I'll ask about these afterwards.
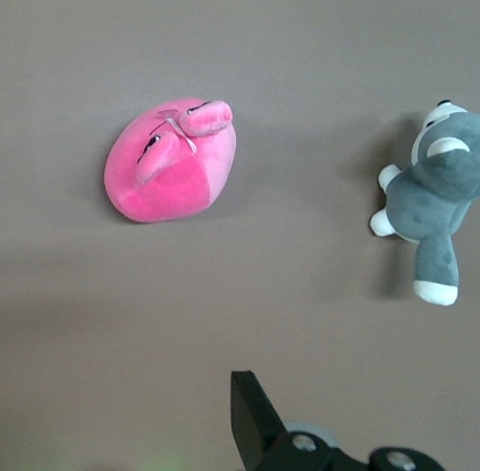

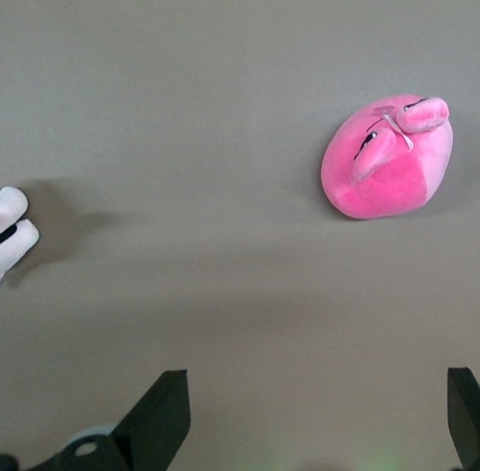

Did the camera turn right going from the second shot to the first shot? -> yes
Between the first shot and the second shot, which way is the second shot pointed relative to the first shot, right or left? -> left
